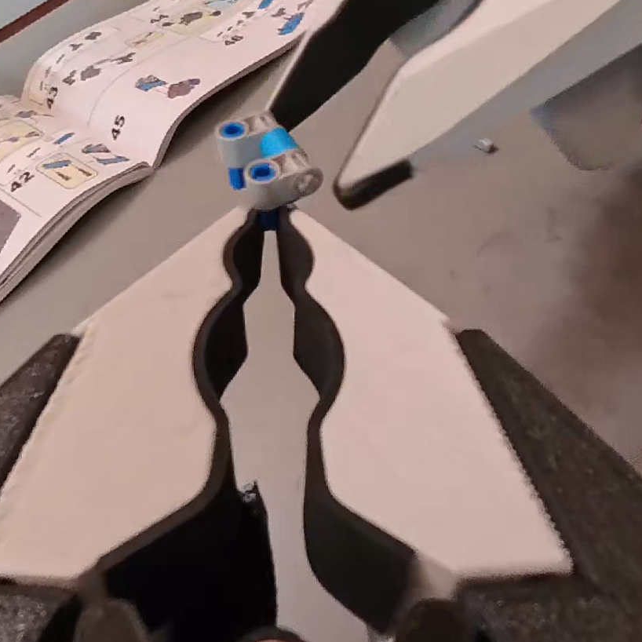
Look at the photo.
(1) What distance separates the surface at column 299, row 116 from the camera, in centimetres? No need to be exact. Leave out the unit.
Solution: 15
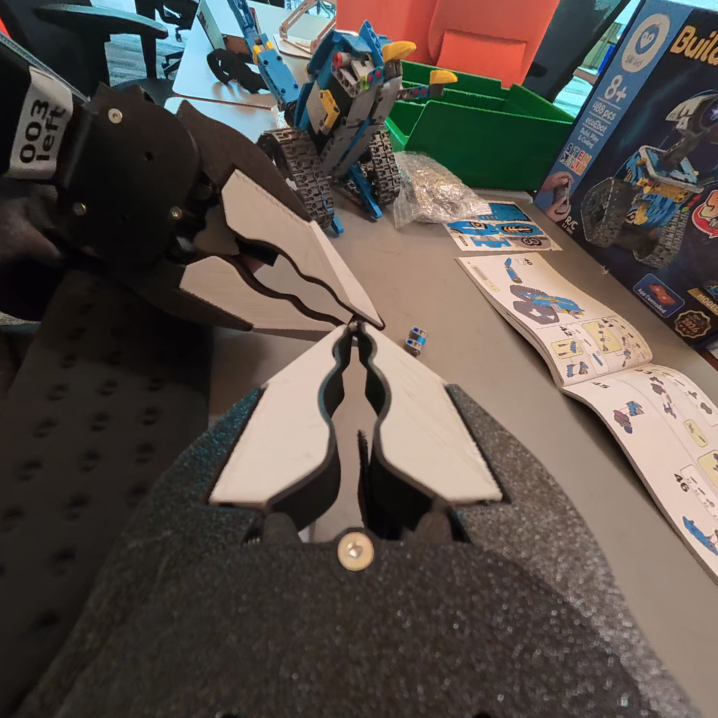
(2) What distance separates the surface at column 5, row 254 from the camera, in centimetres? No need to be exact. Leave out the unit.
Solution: 19
